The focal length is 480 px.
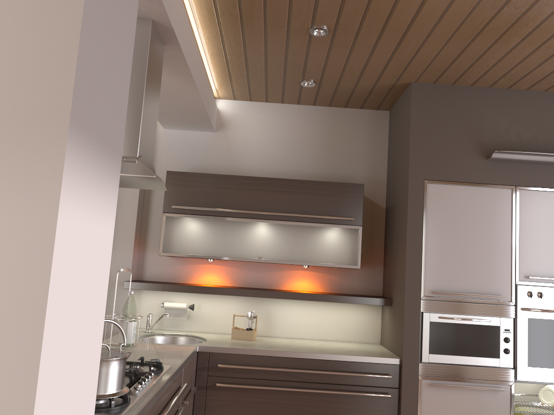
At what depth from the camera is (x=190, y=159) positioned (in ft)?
12.2

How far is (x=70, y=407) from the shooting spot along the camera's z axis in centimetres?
124

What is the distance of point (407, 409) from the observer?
293cm

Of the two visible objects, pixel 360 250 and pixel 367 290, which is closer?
pixel 360 250

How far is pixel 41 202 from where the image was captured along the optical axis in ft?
3.60

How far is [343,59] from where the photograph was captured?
291cm

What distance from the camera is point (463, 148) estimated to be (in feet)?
10.3

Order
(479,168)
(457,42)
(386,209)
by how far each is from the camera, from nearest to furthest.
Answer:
1. (457,42)
2. (479,168)
3. (386,209)

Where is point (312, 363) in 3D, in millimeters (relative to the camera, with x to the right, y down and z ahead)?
(221, 977, 2993)

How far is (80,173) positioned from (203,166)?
2513mm

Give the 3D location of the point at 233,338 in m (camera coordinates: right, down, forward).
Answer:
(-0.30, 0.91, 3.34)

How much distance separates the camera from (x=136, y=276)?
3.59m

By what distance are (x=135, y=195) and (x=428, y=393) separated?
239cm

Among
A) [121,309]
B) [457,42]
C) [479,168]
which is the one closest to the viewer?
[457,42]

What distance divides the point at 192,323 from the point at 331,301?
1.06 metres

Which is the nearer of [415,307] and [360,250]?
[415,307]

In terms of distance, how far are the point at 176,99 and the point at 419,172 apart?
1623 mm

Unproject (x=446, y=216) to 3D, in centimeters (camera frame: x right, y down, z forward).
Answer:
(109, 6, 309)

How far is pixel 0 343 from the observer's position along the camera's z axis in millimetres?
1057

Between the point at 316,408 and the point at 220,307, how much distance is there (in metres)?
1.03

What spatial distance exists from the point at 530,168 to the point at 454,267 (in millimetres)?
823

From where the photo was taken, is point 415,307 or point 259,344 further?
point 259,344

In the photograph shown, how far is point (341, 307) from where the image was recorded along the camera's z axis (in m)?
3.59
